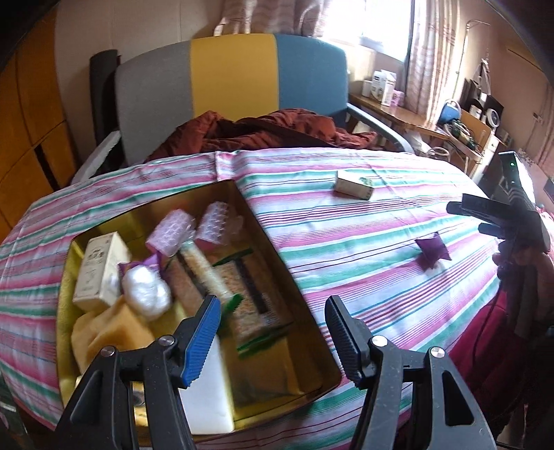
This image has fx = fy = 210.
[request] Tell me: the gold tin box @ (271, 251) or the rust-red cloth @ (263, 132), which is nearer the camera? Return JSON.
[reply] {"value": "gold tin box"}
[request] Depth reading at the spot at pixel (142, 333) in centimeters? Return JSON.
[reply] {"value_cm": 13.6}
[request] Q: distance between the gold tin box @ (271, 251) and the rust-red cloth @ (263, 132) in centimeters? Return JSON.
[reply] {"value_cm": 44.0}
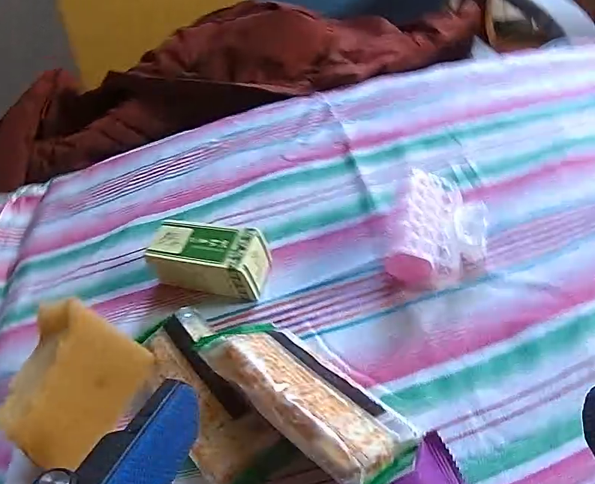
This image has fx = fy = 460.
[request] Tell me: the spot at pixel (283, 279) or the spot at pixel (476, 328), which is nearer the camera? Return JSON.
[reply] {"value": "spot at pixel (476, 328)"}
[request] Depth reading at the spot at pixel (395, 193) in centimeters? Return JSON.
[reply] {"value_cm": 29.8}
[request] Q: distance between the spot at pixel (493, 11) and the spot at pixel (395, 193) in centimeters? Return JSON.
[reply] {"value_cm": 112.7}
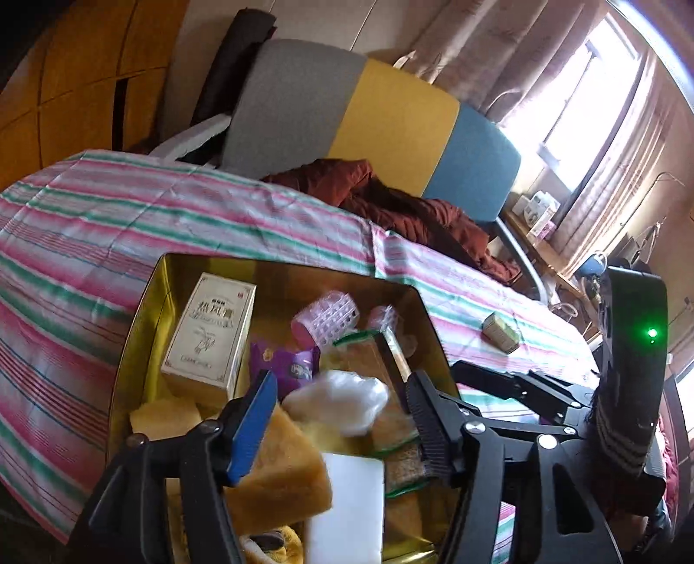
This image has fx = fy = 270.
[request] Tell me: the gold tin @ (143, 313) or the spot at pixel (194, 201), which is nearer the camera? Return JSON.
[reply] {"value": "gold tin @ (143, 313)"}
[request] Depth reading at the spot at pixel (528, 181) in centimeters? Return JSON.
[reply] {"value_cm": 110.7}
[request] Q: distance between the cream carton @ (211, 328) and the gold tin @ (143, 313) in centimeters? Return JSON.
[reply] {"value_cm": 6.4}
